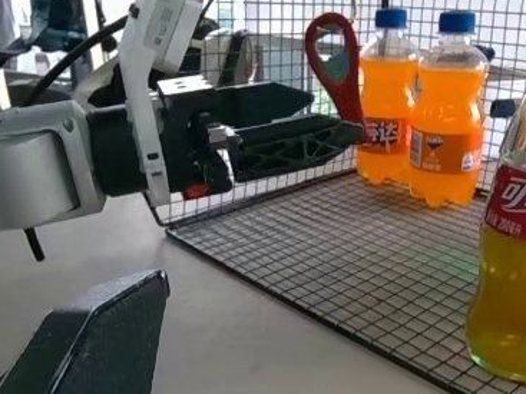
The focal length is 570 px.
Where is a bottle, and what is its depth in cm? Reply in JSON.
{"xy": [446, 145], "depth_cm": 46.4}
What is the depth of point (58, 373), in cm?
6.4
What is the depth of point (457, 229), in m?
0.455
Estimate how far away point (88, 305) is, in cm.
7.8
